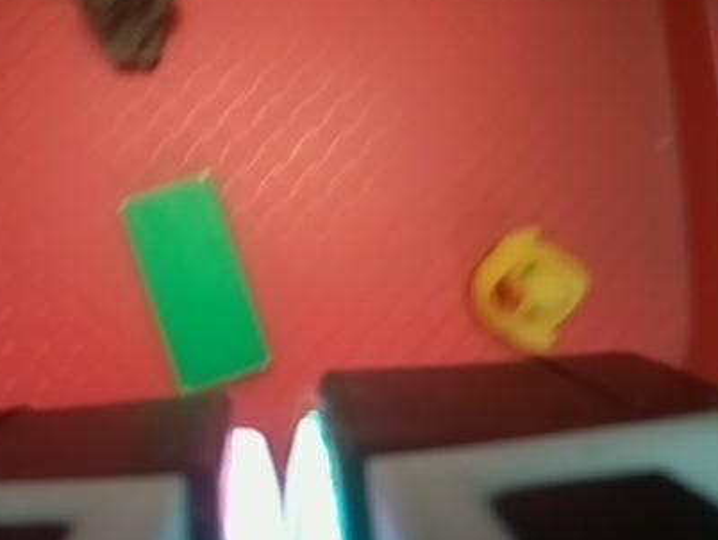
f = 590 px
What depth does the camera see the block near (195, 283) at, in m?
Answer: 0.177m
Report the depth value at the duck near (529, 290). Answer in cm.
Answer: 19.6cm
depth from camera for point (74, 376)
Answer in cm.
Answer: 18.3cm
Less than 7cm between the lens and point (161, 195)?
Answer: no
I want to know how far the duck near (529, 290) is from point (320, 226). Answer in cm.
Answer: 7.0cm
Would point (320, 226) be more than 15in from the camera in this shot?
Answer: no
